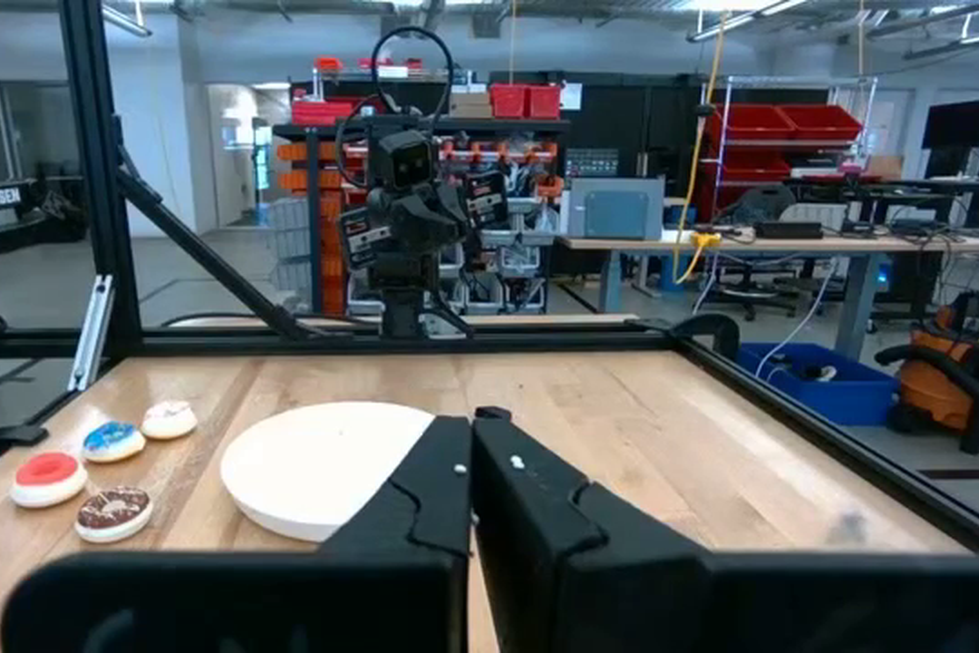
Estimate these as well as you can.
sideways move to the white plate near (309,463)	10 centimeters to the left.
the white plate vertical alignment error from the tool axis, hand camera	22 centimeters down.
